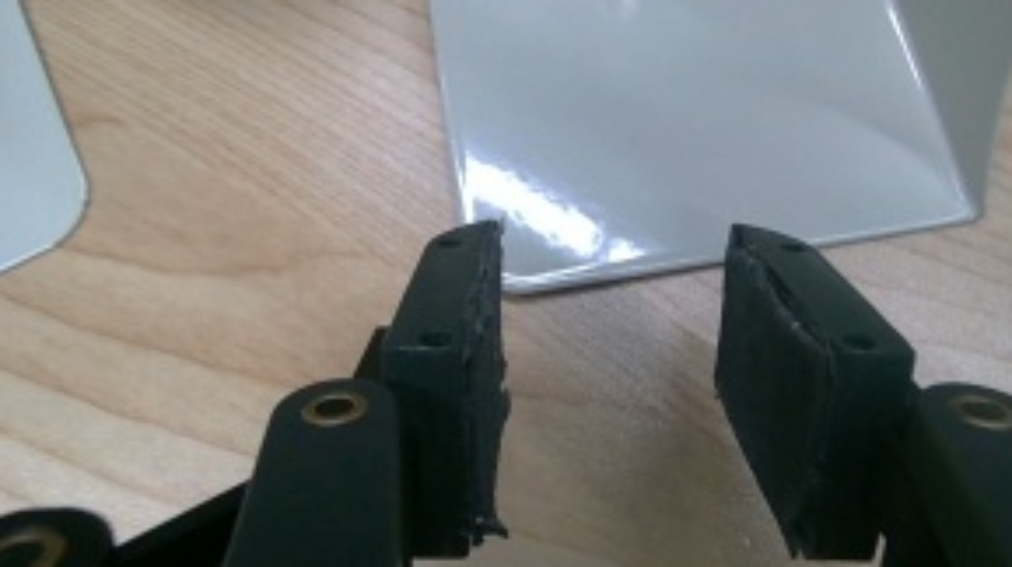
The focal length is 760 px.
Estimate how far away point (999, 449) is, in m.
0.063
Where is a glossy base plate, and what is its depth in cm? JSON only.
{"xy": [730, 12], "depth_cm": 14.4}
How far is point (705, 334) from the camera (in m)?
0.122
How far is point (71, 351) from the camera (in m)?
0.124
